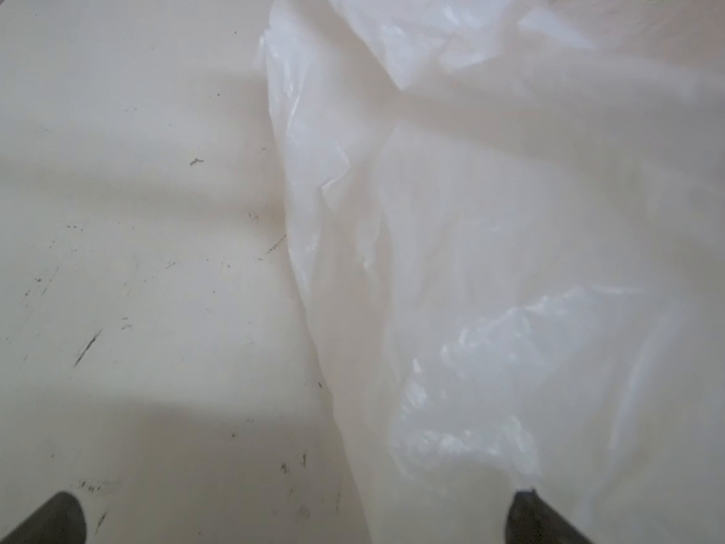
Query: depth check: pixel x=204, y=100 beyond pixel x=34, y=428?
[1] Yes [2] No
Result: [1]
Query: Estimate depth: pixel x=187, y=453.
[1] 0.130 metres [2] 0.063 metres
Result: [1]
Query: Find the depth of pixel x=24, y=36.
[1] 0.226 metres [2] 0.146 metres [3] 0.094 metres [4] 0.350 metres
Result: [1]
